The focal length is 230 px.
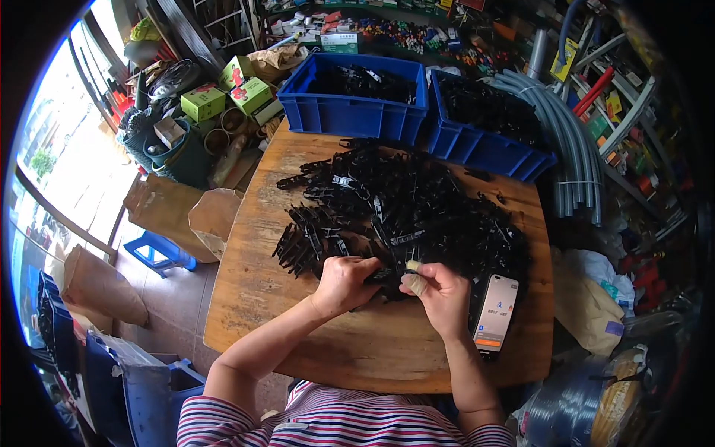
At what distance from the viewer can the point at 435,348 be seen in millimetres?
352

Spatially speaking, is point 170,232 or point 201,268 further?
point 201,268

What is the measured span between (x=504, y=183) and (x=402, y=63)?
434 mm

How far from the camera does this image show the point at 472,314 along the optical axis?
1.160ft

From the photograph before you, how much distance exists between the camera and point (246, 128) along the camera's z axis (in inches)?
46.41

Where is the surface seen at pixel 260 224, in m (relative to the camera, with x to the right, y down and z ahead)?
(-0.205, -0.017, 0.435)

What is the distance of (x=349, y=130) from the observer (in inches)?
20.33

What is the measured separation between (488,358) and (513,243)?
23.7cm

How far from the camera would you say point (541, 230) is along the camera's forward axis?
1.487 ft

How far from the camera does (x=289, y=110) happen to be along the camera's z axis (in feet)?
1.552

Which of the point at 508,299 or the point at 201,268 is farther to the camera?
the point at 201,268

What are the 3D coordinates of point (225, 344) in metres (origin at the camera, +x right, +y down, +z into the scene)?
(-0.246, 0.204, 0.328)

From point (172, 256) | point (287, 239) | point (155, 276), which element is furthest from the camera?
point (155, 276)

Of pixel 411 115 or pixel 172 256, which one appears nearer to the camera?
pixel 411 115

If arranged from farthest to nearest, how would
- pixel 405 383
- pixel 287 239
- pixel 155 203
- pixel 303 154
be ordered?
pixel 155 203 > pixel 303 154 > pixel 287 239 > pixel 405 383

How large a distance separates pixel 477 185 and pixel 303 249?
1.376 ft

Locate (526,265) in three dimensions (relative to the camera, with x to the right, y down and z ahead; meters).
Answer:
(0.364, 0.073, 0.401)

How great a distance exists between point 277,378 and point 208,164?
1172mm

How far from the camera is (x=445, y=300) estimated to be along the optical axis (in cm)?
25.9

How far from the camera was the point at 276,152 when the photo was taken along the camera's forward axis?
0.511 metres

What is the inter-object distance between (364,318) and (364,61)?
0.658 meters

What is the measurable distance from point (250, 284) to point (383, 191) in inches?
12.15

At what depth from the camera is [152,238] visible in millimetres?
833
